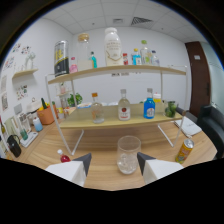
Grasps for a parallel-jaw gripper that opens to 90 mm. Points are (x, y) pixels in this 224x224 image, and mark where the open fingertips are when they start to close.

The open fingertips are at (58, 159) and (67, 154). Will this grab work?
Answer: Yes

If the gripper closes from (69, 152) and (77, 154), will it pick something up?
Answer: No

